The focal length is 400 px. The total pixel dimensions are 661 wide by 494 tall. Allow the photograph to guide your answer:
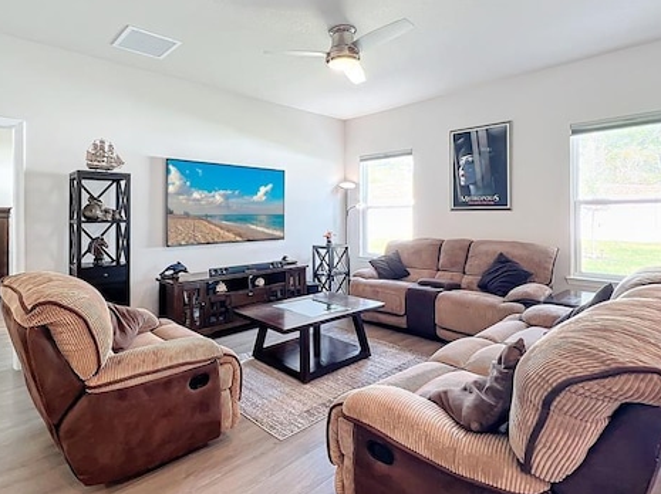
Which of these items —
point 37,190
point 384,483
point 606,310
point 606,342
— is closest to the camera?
point 606,342

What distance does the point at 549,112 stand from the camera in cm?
435

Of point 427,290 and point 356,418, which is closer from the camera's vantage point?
point 356,418

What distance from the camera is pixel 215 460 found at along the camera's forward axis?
7.00 ft

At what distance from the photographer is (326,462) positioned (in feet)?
7.22

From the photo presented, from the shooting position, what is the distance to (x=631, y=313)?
1.28 m

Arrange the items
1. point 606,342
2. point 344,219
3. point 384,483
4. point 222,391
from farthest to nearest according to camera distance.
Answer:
point 344,219 > point 222,391 > point 384,483 > point 606,342

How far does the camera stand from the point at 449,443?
1.41 meters

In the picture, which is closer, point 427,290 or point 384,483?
point 384,483

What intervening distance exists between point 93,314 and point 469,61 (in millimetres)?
3937

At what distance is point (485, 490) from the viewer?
135cm

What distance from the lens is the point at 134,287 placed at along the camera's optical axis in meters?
3.90

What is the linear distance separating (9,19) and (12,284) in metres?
2.31

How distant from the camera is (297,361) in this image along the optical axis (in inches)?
131

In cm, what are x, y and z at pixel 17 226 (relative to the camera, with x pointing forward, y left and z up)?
(313, 268, 17)

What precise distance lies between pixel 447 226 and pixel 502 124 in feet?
4.42

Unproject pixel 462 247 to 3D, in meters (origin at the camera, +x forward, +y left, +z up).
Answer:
(4.82, -1.49, 0.01)

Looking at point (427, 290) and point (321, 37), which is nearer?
point (321, 37)

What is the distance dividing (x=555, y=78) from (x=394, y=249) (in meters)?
2.52

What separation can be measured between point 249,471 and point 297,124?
4.45 m

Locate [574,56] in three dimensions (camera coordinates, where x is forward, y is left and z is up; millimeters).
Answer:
(3973, -2314, 1849)

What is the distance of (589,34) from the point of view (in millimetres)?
3501

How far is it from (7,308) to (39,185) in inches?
75.1
